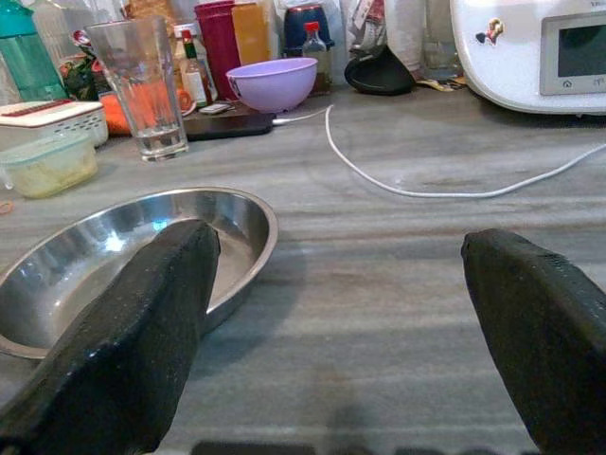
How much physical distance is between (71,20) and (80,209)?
0.615 m

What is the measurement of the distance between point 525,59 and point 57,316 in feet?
1.522

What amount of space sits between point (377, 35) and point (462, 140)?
323 millimetres

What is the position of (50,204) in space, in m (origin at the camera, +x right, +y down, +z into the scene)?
(-0.260, -0.018, 0.395)

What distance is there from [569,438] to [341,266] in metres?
0.174

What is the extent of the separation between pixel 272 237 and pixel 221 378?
0.079 m

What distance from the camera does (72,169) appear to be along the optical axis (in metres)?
0.423

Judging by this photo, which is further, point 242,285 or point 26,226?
point 26,226

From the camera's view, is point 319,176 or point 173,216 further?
point 319,176

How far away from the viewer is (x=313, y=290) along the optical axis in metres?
0.220

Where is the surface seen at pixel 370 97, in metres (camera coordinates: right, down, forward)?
(0.106, -0.196, 0.603)

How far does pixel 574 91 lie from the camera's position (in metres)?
0.373

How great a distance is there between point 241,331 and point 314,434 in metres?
0.068

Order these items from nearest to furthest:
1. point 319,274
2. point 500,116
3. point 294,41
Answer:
point 319,274
point 500,116
point 294,41

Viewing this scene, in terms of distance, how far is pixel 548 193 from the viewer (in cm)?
27.7

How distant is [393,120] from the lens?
481 millimetres

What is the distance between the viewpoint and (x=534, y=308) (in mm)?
72

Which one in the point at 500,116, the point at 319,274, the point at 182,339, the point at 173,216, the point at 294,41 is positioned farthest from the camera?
the point at 294,41

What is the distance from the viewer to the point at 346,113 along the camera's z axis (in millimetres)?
541

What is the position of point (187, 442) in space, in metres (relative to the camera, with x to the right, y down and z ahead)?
(-0.045, 0.087, 0.152)

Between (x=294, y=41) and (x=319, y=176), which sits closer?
(x=319, y=176)

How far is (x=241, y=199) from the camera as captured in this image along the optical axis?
0.263m

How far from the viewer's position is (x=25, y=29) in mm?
661
